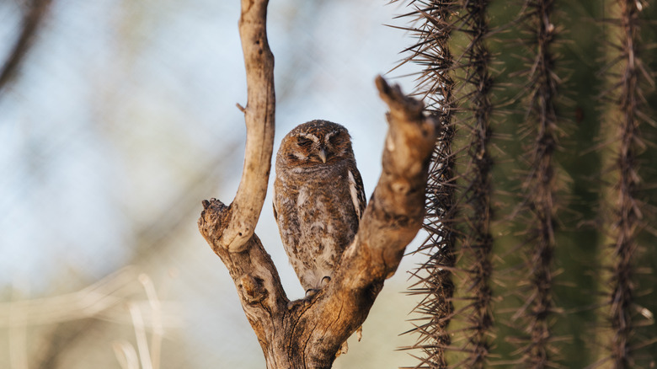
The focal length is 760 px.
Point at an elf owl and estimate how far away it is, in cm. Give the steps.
Position in the image: (317, 200)
Edge pixels: (314, 291), (319, 120)
Span in the image = √((319 − 314)² + (291 − 120)²) = 171 px
Actual span ≈ 12.5 cm
Depth = focal length × actual span ÷ span in the image = 760 × 12.5 ÷ 171 = 55.6 cm
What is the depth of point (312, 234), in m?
0.550
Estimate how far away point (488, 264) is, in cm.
38.7
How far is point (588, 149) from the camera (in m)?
0.367
